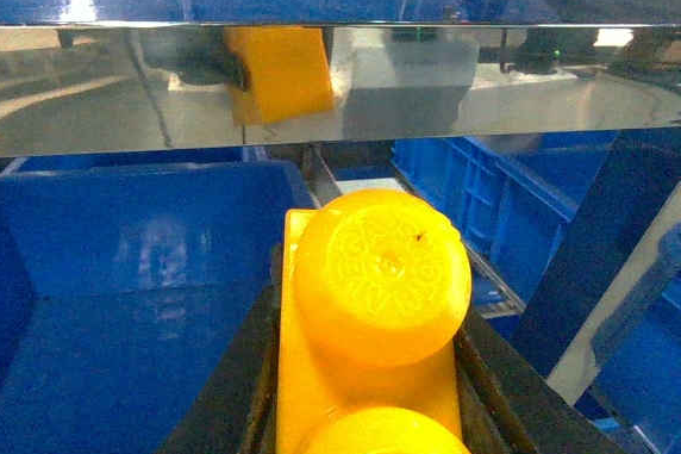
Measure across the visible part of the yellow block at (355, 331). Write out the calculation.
Real size ~ 2.7 cm
Opposite edges: (281, 331), (455, 331)
Size in the image = 455 - 281 = 174 px
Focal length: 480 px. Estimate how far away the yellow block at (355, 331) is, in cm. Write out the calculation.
Depth = focal length * real size / size in the image = 480 * 2.7 / 174 = 7.4 cm
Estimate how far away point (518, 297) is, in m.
0.628
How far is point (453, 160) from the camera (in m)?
0.776
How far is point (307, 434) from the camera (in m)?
0.068
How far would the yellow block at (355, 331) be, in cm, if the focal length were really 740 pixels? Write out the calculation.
Depth = focal length * real size / size in the image = 740 * 2.7 / 174 = 11.5 cm
